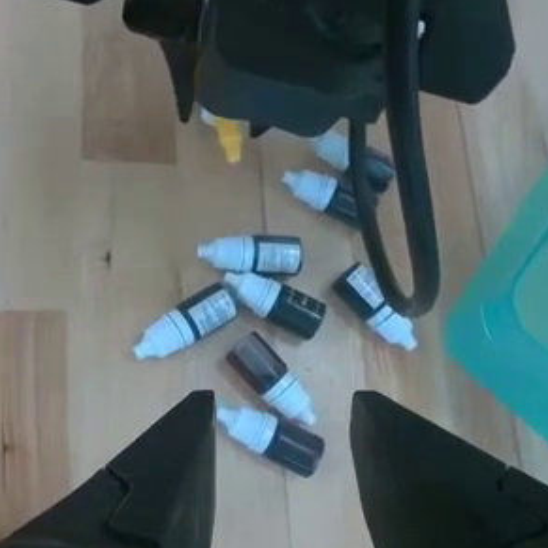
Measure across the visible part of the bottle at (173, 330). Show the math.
True span ~ 4.9 cm
Edges: (134, 353), (232, 297)
Span in the image = sqrt((232 - 134)**2 + (353 - 297)**2) = 113 px
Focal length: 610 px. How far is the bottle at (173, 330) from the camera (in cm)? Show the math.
Distance = focal length * true span / span in the image = 610 * 4.9 / 113 = 26.5 cm
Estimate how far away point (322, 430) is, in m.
0.283
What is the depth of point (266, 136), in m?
0.317
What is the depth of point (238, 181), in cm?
30.7
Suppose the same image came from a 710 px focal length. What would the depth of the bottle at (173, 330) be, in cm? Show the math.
Distance = focal length * true span / span in the image = 710 * 4.9 / 113 = 30.8 cm
